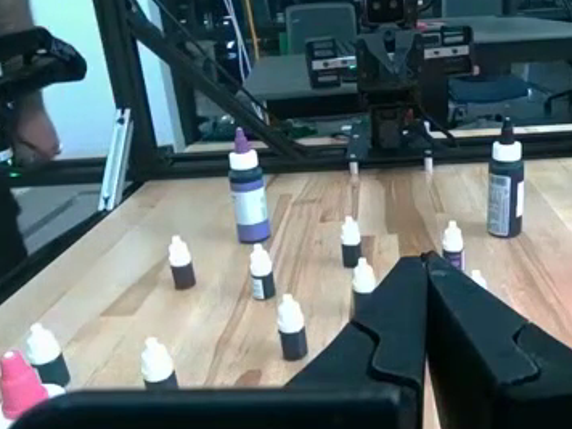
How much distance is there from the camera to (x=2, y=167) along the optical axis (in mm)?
955

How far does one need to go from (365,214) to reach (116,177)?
1.167ft

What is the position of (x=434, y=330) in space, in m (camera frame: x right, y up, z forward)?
(0.026, -0.020, 0.087)

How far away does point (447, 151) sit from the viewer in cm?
75.0

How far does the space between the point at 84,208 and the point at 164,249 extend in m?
0.235

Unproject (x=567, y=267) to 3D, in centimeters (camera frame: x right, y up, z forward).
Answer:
(24.7, -4.8, 42.4)

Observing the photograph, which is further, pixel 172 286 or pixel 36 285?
pixel 36 285

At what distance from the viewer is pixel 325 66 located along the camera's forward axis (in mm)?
571

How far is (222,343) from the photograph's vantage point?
1.328ft

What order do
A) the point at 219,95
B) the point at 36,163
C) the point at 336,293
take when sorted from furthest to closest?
the point at 36,163 > the point at 219,95 > the point at 336,293

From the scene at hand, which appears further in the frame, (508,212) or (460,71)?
(460,71)

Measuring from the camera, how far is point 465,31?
532 mm

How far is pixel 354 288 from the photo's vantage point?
40.9cm

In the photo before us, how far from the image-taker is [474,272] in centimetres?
43.9

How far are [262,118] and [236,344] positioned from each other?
0.491 m

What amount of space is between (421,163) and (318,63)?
24.9 cm

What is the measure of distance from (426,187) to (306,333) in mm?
326

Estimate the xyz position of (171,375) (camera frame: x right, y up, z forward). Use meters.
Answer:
(-0.070, -0.101, 0.352)

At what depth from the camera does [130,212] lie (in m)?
0.676

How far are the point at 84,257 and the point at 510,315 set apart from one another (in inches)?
21.64

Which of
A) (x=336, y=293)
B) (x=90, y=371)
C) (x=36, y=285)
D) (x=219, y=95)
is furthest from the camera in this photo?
(x=219, y=95)

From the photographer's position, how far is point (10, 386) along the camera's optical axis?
22.5 cm

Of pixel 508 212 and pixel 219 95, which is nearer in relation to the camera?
pixel 508 212
